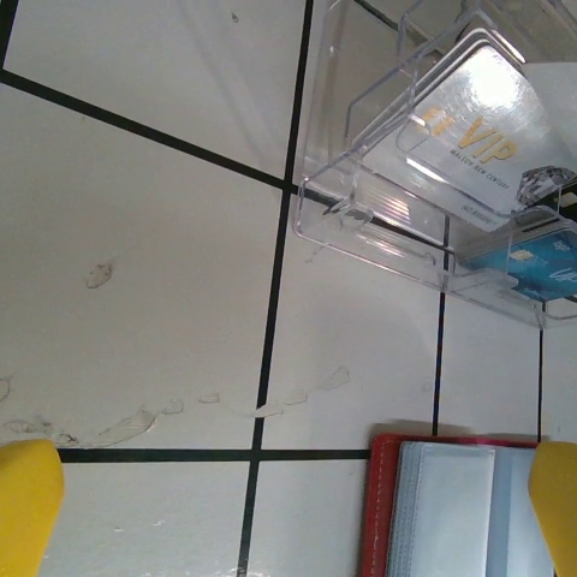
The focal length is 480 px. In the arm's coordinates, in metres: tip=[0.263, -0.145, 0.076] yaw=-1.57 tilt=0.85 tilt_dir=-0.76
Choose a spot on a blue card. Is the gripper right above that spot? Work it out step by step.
Blue card: pixel (555, 265)
Where the gripper would land: (159, 421)
Offset right in the picture ≈ 0.187 m
Offset up in the picture ≈ 0.063 m
Picture right, in the arm's axes = (cos(yaw), sin(yaw)) = (cos(-1.57), sin(-1.57)) = (0.001, -1.000)
Picture up, in the arm's axes = (-sin(yaw), cos(yaw)) = (1.000, 0.001)
Move = offset right · picture right + offset up · picture up = 0.187 · (0.001, -1.000) + 0.063 · (1.000, 0.001) = (0.063, -0.187) m
Target = tip + move = (0.263, -0.145) + (0.063, -0.187) = (0.326, -0.332) m
Length of the move = √(0.063² + (-0.187)²) = 0.197 m
Lined up (within 0.02 m)? 0.197 ≥ 0.02, so no
